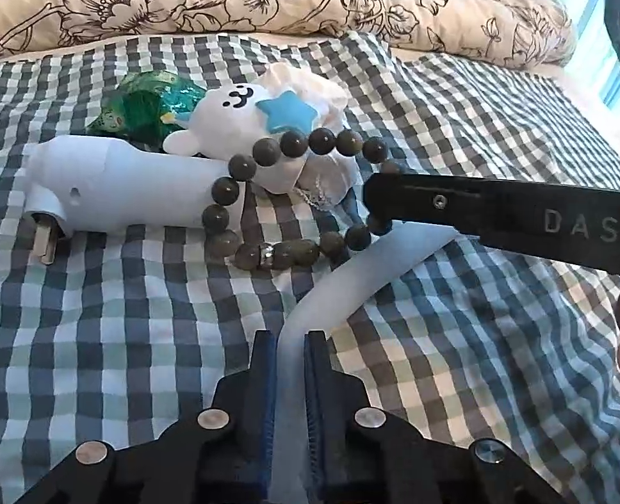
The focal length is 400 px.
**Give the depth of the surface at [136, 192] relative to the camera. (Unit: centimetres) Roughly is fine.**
15

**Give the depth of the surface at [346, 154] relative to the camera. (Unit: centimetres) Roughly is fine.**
17

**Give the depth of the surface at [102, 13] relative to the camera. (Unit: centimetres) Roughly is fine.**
25

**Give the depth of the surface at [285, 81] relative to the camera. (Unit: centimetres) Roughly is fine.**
21

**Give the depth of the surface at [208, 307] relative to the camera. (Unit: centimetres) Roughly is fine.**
15

